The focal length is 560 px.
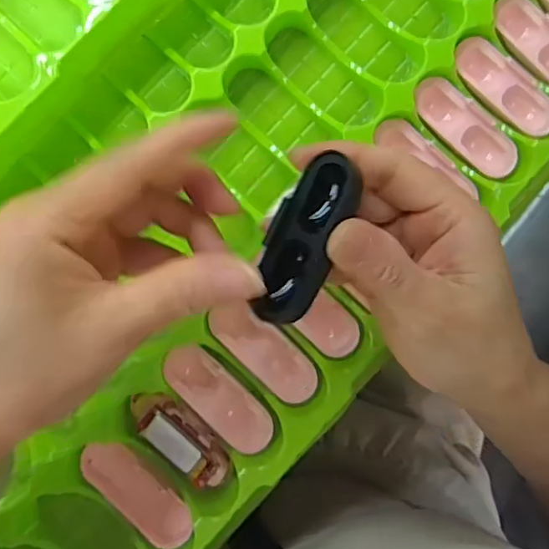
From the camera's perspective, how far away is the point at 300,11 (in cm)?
26.2

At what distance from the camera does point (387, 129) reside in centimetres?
28.3

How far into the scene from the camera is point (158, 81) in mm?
285

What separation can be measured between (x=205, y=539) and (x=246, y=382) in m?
0.069

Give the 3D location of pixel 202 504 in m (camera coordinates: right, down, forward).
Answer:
(-0.034, 0.103, 0.307)

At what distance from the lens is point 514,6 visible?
27.2 cm

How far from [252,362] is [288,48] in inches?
6.43

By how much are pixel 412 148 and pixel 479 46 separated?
6.4 centimetres

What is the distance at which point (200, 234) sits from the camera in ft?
0.731

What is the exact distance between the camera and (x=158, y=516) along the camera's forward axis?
31.9 centimetres

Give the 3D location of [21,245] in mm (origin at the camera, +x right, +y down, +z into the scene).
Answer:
(-80, -12, 182)

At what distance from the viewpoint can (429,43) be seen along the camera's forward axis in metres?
0.263

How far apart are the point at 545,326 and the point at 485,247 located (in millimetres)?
1011

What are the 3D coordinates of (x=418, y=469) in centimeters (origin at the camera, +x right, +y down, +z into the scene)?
(10.1, 12.6, 43.9)

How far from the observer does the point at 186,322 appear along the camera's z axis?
29.6 centimetres

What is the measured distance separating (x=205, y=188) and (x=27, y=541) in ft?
0.632

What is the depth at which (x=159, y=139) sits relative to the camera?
0.191 meters

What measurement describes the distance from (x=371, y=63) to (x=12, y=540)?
28.8cm
